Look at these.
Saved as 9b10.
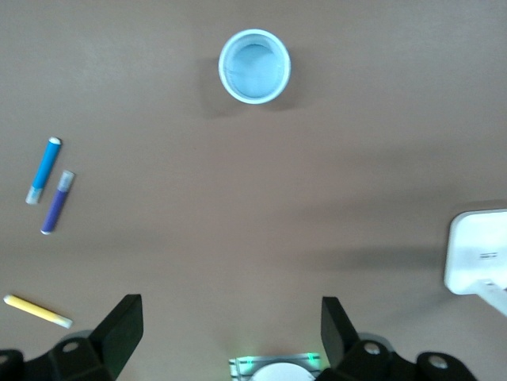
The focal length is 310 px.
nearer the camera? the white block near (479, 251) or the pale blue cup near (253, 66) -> Should be the pale blue cup.
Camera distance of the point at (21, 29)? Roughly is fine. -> I'd say 470 millimeters.
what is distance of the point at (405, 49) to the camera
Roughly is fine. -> 473 millimeters or so.
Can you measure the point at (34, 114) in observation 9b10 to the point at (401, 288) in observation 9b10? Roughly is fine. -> Just about 740 millimeters.
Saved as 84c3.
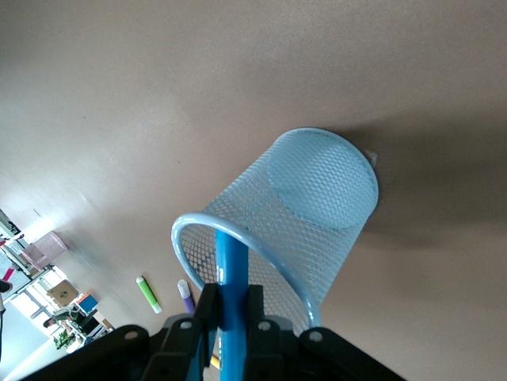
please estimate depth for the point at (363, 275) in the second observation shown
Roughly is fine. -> I'd say 245 millimeters.
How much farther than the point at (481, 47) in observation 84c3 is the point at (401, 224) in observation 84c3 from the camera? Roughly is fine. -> 74 millimeters more distance.
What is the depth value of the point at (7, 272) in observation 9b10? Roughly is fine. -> It's roughly 602 millimeters from the lens.
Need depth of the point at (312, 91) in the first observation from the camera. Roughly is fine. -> Depth: 494 millimeters.
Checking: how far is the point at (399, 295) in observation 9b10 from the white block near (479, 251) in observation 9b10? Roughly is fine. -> That's roughly 165 millimeters.
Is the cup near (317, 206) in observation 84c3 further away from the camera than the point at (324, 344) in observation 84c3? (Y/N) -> Y
